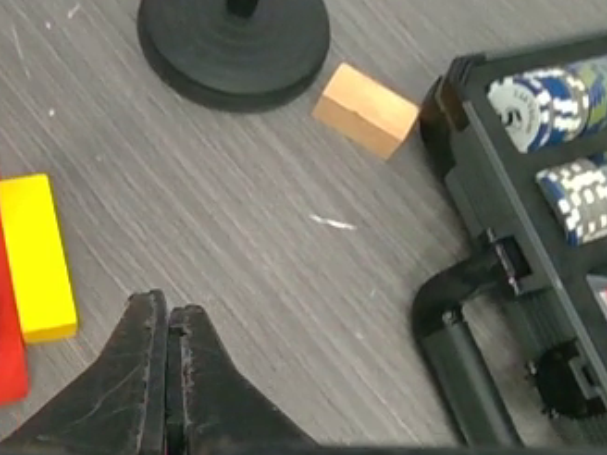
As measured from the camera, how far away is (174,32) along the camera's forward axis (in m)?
0.431

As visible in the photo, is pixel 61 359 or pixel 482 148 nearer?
pixel 61 359

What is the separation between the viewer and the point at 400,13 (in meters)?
0.499

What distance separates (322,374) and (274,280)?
0.172 feet

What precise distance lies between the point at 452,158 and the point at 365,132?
4.8 centimetres

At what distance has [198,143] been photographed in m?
0.427

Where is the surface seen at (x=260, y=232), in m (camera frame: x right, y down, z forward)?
(-0.024, 0.002, 0.417)

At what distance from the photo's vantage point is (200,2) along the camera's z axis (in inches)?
17.32

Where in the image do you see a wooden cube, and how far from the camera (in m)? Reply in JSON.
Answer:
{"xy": [367, 110], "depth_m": 0.435}

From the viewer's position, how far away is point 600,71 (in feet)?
1.394

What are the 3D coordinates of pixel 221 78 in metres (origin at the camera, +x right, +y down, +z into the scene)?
(-0.045, -0.080, 0.428)

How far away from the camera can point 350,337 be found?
1.340ft

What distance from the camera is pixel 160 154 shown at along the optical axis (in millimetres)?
418

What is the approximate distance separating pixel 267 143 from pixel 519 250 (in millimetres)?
140

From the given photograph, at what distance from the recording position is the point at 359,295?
41.9 cm

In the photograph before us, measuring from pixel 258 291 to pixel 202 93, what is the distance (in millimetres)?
112

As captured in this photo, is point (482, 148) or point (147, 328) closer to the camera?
point (147, 328)

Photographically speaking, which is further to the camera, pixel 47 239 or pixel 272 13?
pixel 272 13

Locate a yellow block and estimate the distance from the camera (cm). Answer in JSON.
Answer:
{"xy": [34, 256], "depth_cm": 35.2}
